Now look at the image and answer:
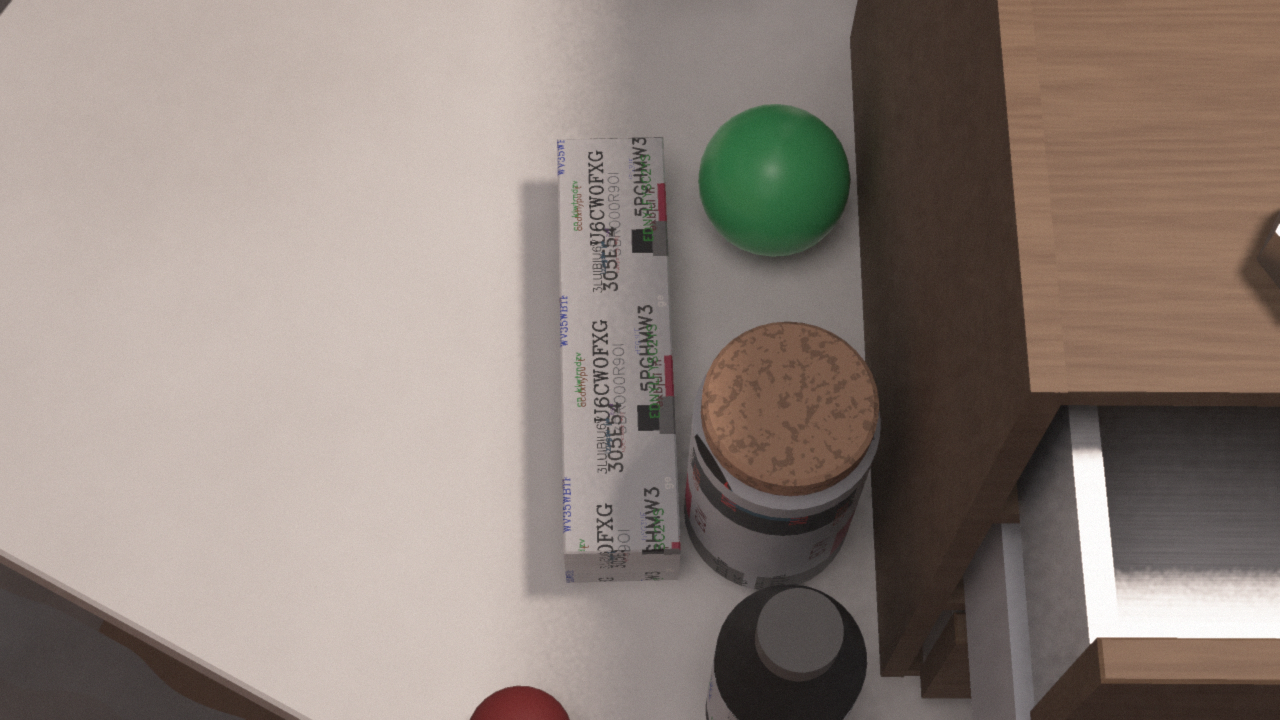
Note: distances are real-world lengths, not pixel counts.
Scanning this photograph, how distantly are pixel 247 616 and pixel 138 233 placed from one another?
18.9cm

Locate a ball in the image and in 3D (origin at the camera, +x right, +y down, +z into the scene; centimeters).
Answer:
[774,180], at (5.7, -7.6, 79.6)

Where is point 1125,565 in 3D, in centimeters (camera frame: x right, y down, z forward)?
(14.8, 6.3, 57.5)

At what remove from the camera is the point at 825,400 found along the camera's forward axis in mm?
684

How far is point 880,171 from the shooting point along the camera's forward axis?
786 mm

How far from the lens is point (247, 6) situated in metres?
0.902

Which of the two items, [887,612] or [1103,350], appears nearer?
[1103,350]

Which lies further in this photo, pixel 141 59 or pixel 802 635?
pixel 141 59

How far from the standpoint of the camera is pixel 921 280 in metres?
0.675

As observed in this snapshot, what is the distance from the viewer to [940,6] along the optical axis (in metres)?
0.637

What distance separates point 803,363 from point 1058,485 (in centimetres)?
17.2

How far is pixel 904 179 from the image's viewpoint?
718 mm

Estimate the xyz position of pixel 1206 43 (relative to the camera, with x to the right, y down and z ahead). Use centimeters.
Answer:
(16.0, -9.0, 53.4)

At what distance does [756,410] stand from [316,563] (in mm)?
221

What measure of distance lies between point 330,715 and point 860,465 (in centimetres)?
24.4

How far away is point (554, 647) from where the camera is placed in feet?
2.561

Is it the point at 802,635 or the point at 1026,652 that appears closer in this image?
the point at 1026,652

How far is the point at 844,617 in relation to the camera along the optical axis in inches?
27.10

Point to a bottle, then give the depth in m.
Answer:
[787, 658], 0.651 m
